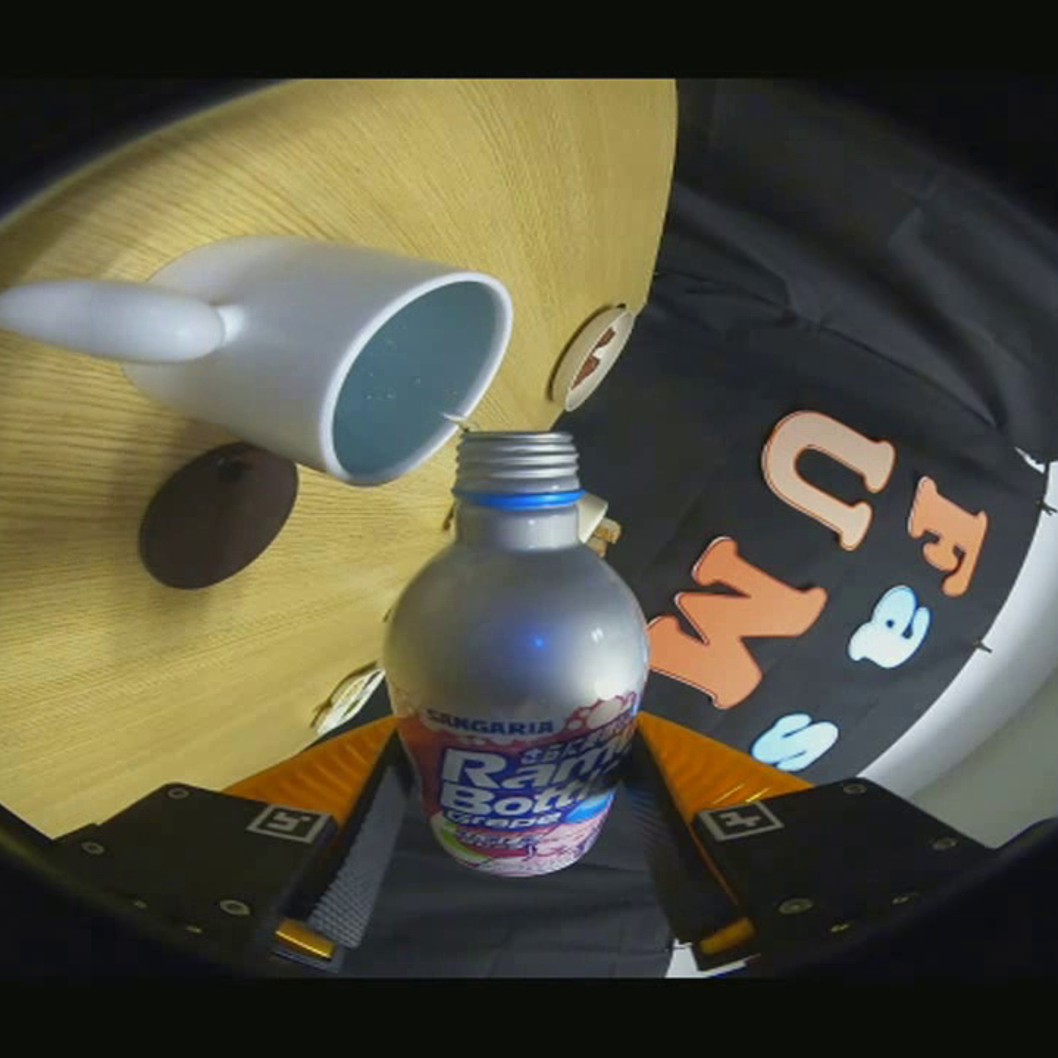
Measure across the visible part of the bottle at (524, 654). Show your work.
Physical span ≈ 6.1 cm
Endpoints: (384, 654), (647, 654)
Apparent span = 647 - 384 = 263 px
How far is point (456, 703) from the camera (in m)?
0.095
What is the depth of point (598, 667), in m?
0.095
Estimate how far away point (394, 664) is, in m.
0.105
